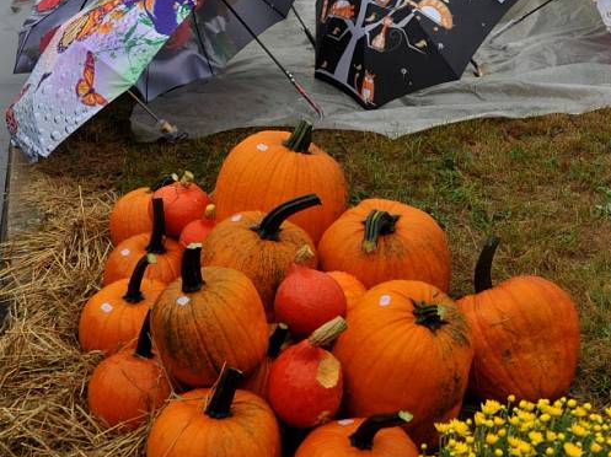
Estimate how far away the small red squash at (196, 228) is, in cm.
382.6
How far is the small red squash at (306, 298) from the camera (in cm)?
319.1
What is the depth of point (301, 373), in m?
3.035
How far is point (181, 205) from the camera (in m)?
4.082
